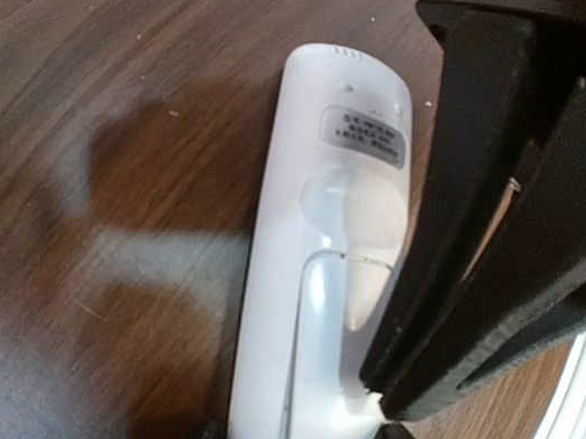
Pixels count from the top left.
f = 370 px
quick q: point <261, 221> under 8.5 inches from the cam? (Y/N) Y
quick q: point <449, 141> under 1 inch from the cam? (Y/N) N
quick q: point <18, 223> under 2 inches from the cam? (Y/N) N
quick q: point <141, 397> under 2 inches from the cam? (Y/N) N
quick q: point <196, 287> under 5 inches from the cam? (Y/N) Y
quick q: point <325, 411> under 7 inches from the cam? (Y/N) Y
